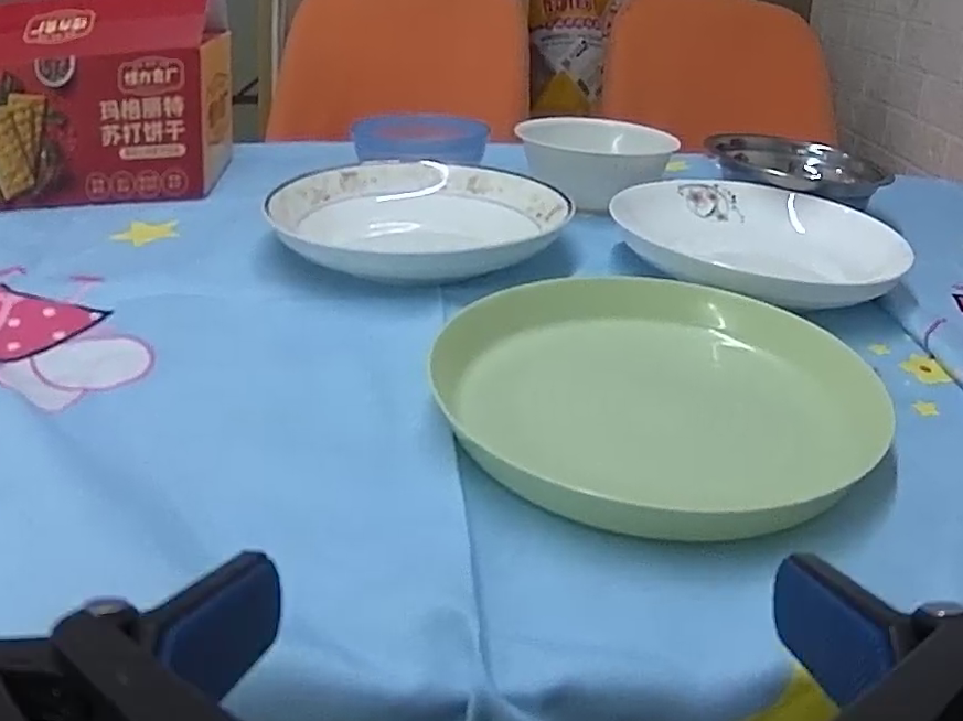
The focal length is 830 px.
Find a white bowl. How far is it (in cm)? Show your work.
Position in the image: (597, 158)
Opposite edges: (527, 165), (666, 165)
Size in pixels = 666 − 527 = 139 px
Actual size ≈ 9.3 cm
Depth = focal length × actual size ÷ size in pixels = 830 × 9.3 ÷ 139 = 55.5 cm
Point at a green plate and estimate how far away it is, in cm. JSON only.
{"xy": [661, 400], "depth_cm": 33.0}
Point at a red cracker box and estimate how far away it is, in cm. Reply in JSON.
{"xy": [76, 108], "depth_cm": 48.3}
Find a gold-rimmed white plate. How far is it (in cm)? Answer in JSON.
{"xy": [418, 218], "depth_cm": 49.0}
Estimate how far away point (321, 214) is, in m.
0.480
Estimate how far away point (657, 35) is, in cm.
112.3
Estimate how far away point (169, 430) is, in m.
0.281
